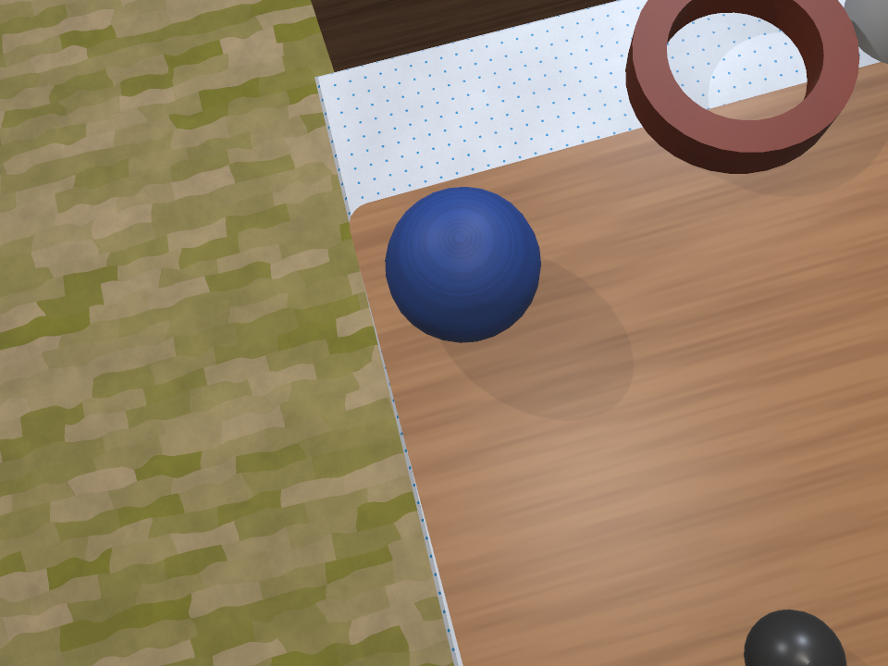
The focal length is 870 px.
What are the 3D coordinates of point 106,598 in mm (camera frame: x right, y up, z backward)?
(-487, -383, -1263)

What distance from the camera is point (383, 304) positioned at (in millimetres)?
434

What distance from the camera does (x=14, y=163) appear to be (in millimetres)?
1449

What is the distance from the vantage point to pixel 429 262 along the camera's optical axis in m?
0.37

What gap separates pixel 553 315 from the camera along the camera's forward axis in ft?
1.40

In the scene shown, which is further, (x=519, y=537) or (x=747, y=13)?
(x=747, y=13)

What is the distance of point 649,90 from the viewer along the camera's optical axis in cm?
42.9

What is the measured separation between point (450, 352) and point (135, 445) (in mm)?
1019

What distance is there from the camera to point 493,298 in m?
0.37

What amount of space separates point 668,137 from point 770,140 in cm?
4.8

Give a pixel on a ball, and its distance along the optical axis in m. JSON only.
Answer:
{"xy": [462, 265], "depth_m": 0.364}

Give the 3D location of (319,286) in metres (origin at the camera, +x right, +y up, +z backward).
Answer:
(-0.194, 0.073, -1.364)

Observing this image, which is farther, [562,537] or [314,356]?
[314,356]

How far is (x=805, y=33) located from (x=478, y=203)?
0.21 m

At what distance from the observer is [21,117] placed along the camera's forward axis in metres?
1.47

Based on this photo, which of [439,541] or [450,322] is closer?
[450,322]

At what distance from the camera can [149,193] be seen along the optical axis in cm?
142.1

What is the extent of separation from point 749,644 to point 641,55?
0.911 ft
